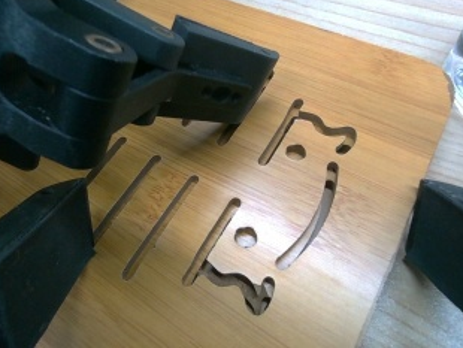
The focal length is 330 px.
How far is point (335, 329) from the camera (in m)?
0.072
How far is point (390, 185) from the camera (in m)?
0.084
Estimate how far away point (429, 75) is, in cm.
9.7
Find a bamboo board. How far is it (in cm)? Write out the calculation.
Position in the image: (374, 90)
Opposite edges: (106, 166), (400, 235)
Size in pixels = √((400 − 106)² + (235 − 166)²) = 302 px
True size ≈ 8.3 cm
Depth = focal length × true size / size in pixels = 330 × 8.3 / 302 = 9.1 cm
